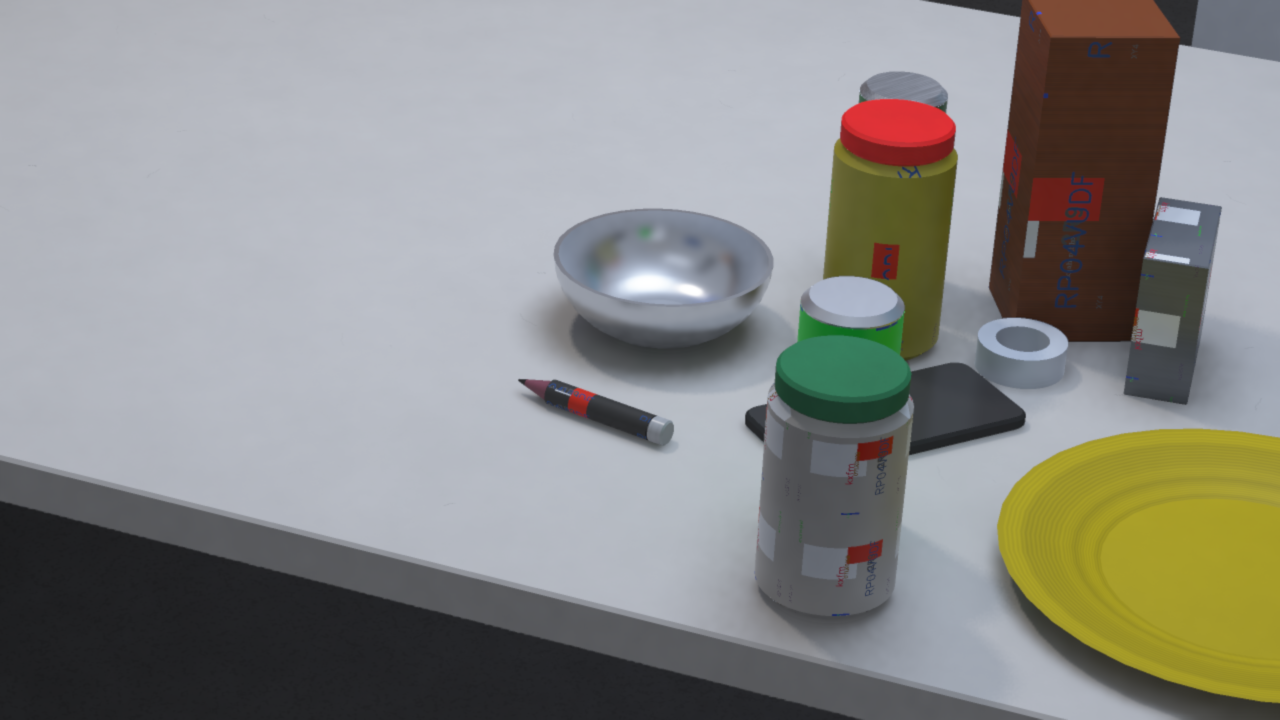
Query: Can you tell how far the bowl at <662, 274> is from the camera? Reply in plain English.
Result: Seen from the camera, the bowl at <662, 274> lies at a depth of 1.65 m.
Query: Can you tell how far the jar at <895, 207> is from the camera? Reply in plain English.
Result: Seen from the camera, the jar at <895, 207> lies at a depth of 1.54 m.
Query: Can you tell how far the marker at <603, 410> is from the camera? Reply in plain English.
Result: Seen from the camera, the marker at <603, 410> lies at a depth of 1.50 m.
